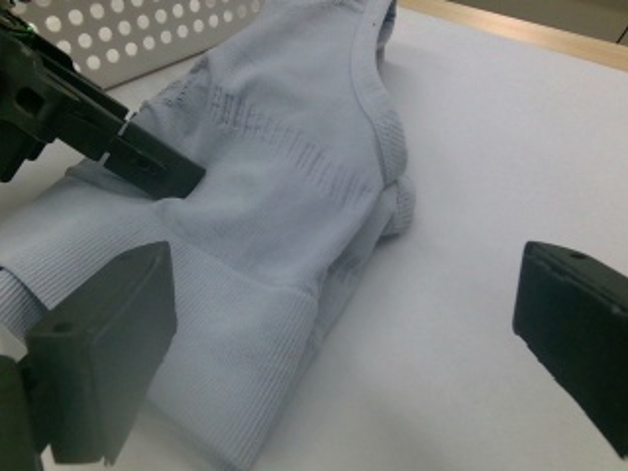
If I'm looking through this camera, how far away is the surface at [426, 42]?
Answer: About 0.358m.
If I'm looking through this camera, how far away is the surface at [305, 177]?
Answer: About 0.191m.
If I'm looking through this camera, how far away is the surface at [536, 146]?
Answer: About 0.255m.
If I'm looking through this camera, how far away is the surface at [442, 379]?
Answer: About 0.159m.
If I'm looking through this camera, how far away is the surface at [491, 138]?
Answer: About 0.262m.
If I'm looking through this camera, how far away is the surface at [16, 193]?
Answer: About 0.241m.
